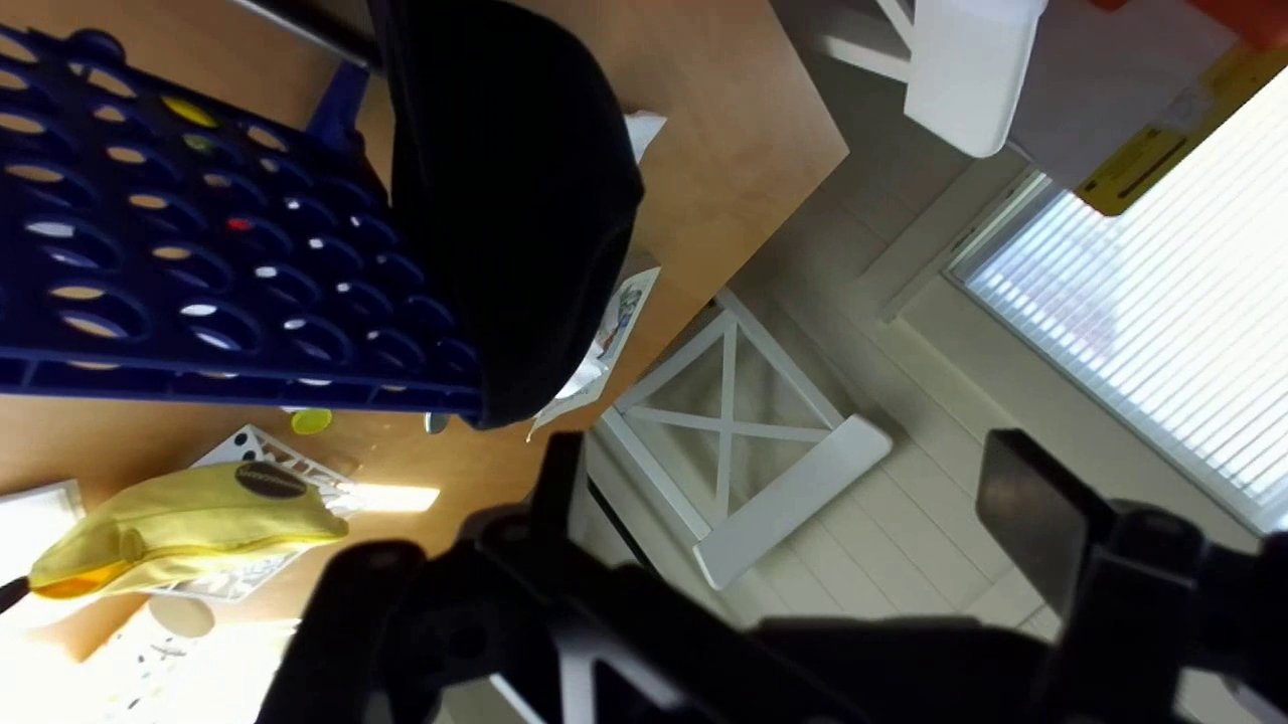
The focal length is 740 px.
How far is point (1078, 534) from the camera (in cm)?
12.6
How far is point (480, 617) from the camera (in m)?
0.11
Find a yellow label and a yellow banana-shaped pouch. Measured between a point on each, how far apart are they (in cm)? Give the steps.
Yellow label: at (1143, 166), depth ≈ 127.1 cm
Yellow banana-shaped pouch: at (192, 522), depth ≈ 55.4 cm
Difference across the image ≈ 127.8 cm
Depth difference = 127.1 − 55.4 = 71.7 cm
Total distance = √(difference across the image² + depth difference²) = √(127.8² + 71.7²) = 146.5 cm
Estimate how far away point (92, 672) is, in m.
0.62
